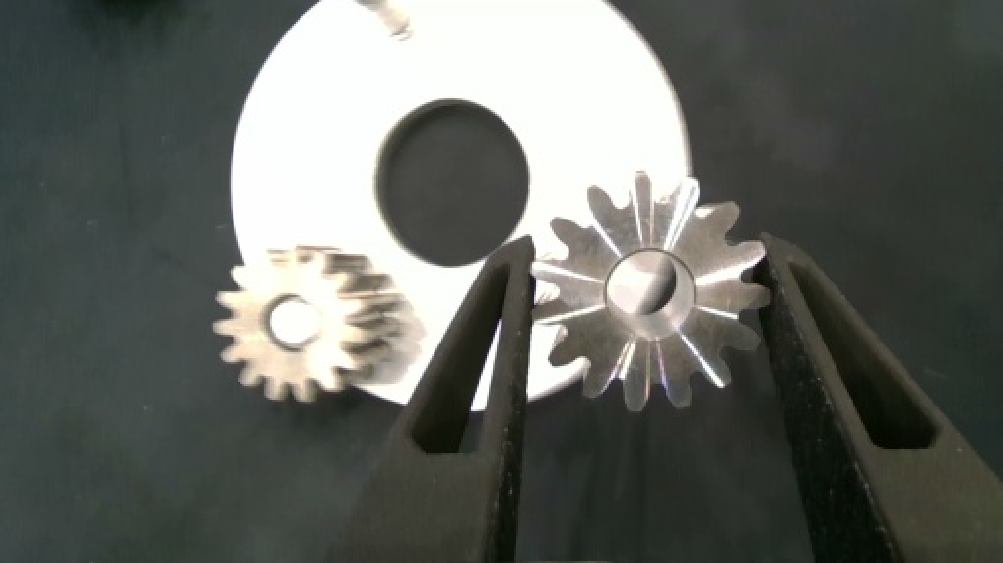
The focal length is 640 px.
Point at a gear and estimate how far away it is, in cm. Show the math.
Pixel: (647, 306)
Edges: (639, 174), (657, 379)
Size in pixels = sqrt((657 - 639)**2 + (379 - 174)**2) = 206 px
Real size ~ 3.6 cm
Depth = focal length * real size / size in pixels = 640 * 3.6 / 206 = 11.2 cm
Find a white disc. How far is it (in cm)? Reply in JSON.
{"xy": [517, 46], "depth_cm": 19.3}
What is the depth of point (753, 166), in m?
0.19
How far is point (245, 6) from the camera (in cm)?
20.3
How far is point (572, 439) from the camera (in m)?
0.20
